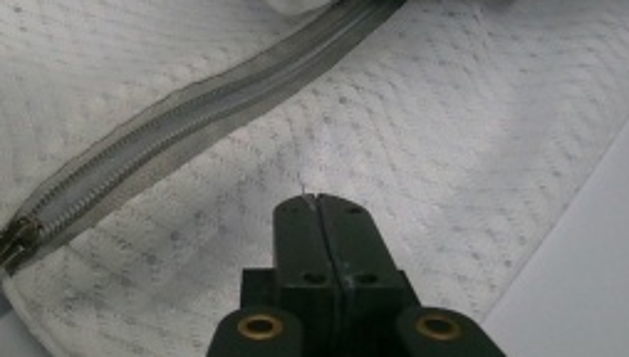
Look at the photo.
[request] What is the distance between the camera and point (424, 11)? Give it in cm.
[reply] It's roughly 16.4 centimeters from the lens.
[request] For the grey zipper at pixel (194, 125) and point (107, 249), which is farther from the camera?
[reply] I think the grey zipper at pixel (194, 125).
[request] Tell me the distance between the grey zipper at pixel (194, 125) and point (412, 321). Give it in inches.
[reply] roughly 3.0 inches
